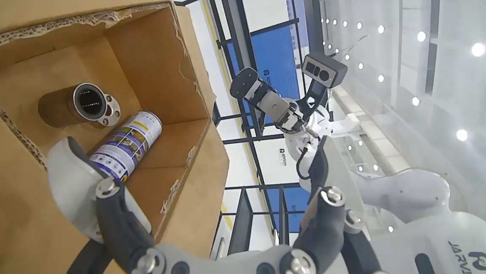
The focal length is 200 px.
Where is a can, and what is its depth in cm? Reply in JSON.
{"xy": [129, 145], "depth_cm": 32.7}
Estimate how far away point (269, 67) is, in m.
3.008
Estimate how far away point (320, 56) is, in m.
0.332
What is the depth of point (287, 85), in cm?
309.1
